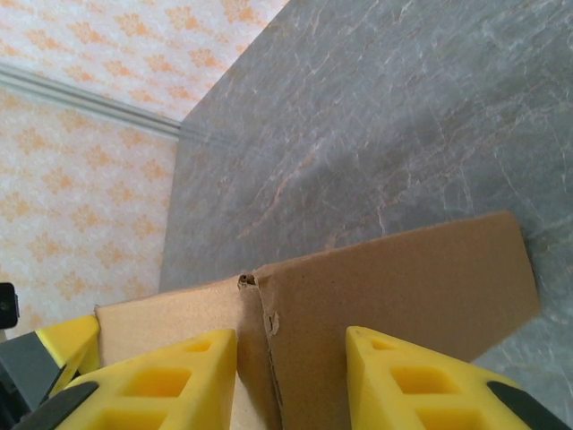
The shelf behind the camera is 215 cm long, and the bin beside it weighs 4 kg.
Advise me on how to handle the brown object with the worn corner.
Grip it gently so that its sides don't get crushed or its worn corner torn further.
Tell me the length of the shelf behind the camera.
The shelf behind the camera is 215 cm long.
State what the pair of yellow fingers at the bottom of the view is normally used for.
gripping and holding objects
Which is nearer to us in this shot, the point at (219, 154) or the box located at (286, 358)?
The box located at (286, 358)
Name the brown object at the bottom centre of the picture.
a cardboard box
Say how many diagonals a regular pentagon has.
A regular pentagon has five diagonals.
